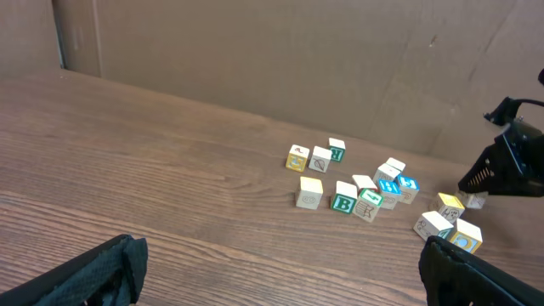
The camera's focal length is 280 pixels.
Lateral offset direction of the white cube @ <308, 195> relative to the TCP: left or right?
Right, judging by the image.
Going 0.34 meters along the direction the fingers point: short of the white cube @ <308, 195> still?
No.
